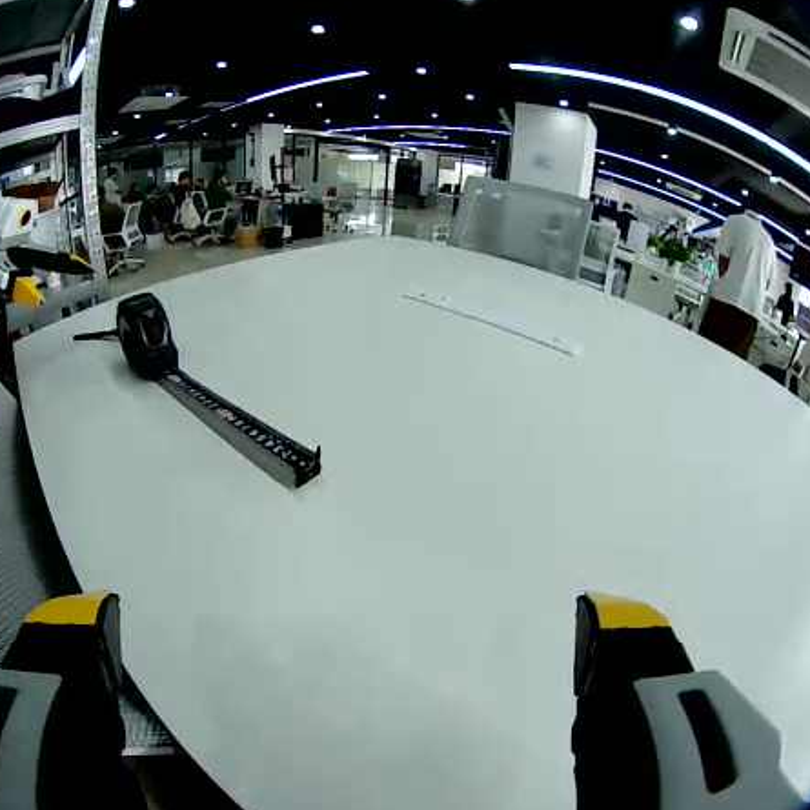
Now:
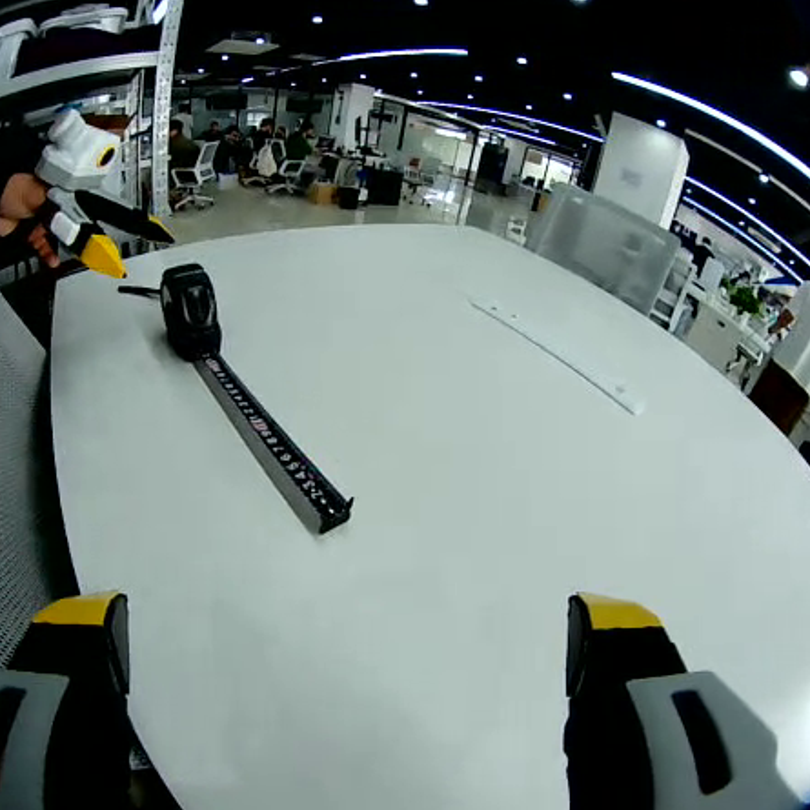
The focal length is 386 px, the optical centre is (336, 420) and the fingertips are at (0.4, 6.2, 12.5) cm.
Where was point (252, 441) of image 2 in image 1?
[220, 428]
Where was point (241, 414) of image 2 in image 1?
[207, 409]
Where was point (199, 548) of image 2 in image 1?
[186, 523]
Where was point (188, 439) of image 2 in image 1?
[162, 440]
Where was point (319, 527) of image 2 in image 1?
[295, 481]
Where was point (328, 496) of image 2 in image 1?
[297, 452]
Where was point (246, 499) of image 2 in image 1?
[223, 475]
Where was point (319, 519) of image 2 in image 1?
[293, 474]
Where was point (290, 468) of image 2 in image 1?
[259, 440]
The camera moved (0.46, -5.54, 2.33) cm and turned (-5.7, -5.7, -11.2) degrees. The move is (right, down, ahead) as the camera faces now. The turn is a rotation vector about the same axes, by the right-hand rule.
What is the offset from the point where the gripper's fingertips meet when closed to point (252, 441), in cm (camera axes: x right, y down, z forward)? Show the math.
In image 1: (220, 428)
Lens distortion: small
Without the rotation = (220, 428) rotated by (5.7, 5.7, 11.2) degrees = (264, 371)
Shift in y = 371 − 441 = -70 px
Pixels from centre = 371 − 420 = -49 px
Depth = (focal length × move down − pixels from centre × move ahead) ÷ shift = (386 × (-5.54) − (-49) × 2.33) ÷ (-70) = (-2138.44 − (-114.17)) ÷ (-70) = -2024.27 ÷ (-70) = 28.9 cm
Right of the camera = (x − centre x) × depth ÷ focal length = (252 − 336) × 28.9 ÷ 386 = -6.3 cm
Down from the camera = (y − centre y) × depth ÷ focal length = (441 − 420) × 28.9 ÷ 386 = 1.6 cm
Offset = (right, down, depth) − fingertips = (-6.3, 1.6, 28.9) − (0.4, 6.2, 12.5) = (-6.7, -4.6, 16.4) cm
Between the fingers? no
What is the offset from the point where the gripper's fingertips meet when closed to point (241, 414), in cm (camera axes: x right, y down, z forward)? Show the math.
In image 1: (207, 409)
Lens distortion: small
Without the rotation = (207, 409) rotated by (5.7, 5.7, 11.2) degrees = (255, 351)
Shift in y = 351 − 414 = -63 px
Pixels from centre = 351 − 420 = -69 px
Depth = (focal length × move down − pixels from centre × move ahead) ÷ shift = (386 × (-5.54) − (-69) × 2.33) ÷ (-63) = (-2138.44 − (-160.77)) ÷ (-63) = -1977.67 ÷ (-63) = 31.4 cm
Right of the camera ≈ -7.9 cm
Down from the camera ≈ -0.5 cm
Offset = (right, down, depth) − fingertips = (-7.9, -0.5, 31.4) − (0.4, 6.2, 12.5) = (-8.3, -6.7, 18.9) cm
Between the fingers? no
